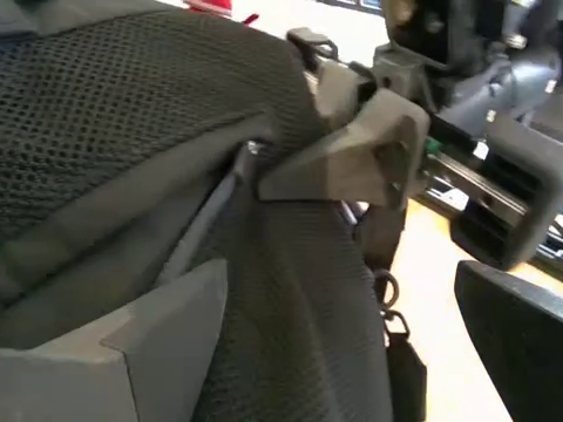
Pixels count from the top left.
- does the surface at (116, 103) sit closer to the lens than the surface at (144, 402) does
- no
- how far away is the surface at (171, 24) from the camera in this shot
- 14.3 cm
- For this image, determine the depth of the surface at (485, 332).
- 8.6 cm
